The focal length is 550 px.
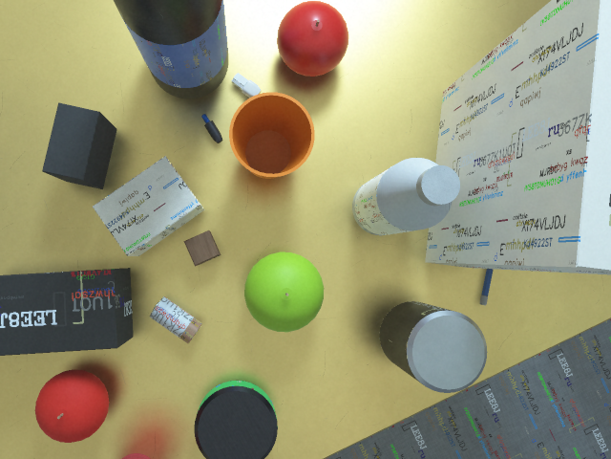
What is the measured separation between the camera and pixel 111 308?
0.508 m

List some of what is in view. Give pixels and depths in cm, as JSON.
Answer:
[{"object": "box", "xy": [79, 146], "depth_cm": 51.4}, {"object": "block", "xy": [202, 248], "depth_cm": 56.6}, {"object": "battery", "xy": [176, 319], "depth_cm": 56.2}]

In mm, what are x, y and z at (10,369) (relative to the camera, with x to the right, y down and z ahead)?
(-314, 149, 566)

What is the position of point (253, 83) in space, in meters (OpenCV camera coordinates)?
(-0.057, -0.159, 0.597)

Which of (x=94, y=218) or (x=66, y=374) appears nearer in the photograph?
(x=66, y=374)

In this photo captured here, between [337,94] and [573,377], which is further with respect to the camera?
[573,377]

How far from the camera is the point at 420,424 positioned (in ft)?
4.564

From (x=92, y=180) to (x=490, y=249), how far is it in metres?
0.378

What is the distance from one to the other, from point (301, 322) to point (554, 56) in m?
0.311

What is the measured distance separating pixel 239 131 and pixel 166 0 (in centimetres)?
18.3

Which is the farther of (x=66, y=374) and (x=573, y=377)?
(x=573, y=377)

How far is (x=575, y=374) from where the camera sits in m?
1.439

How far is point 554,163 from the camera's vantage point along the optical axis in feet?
1.246

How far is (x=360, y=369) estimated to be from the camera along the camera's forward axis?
606mm

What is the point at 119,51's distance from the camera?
0.595 metres

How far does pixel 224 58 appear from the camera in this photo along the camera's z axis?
1.840ft

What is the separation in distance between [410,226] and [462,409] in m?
1.073

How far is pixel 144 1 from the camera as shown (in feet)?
1.212
